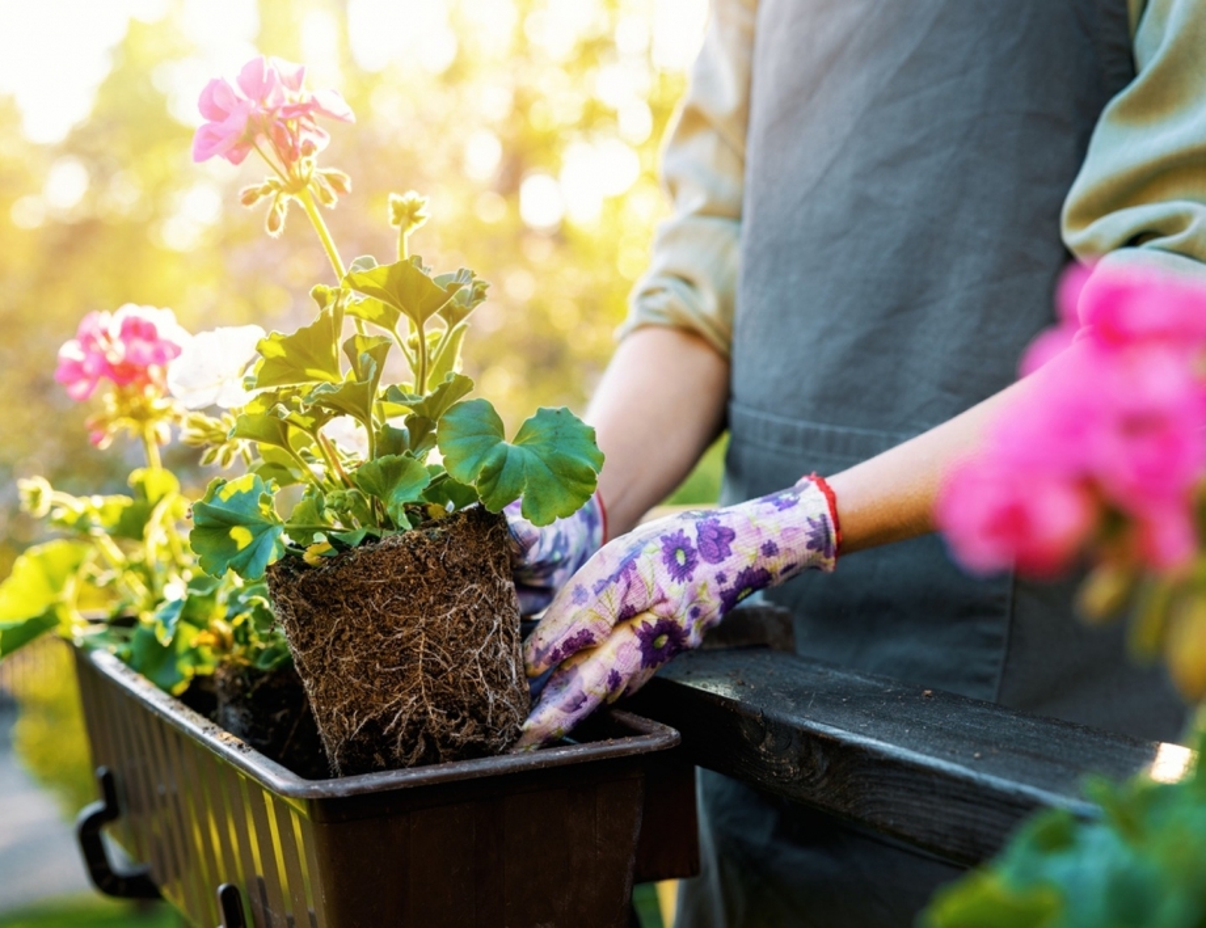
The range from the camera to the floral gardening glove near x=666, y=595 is 0.904 m.
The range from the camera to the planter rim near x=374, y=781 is 0.760 m.
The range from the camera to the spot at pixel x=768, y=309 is 1.252 m.
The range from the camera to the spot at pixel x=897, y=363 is 1.180 m.
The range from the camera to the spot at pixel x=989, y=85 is 1.140 m.
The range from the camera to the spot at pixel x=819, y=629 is 1.218 m.
